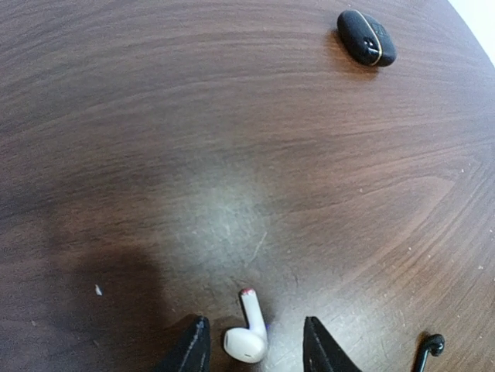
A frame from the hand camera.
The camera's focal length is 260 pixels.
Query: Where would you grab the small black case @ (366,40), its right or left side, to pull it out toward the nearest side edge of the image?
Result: right
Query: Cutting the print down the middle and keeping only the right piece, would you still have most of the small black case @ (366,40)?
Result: yes
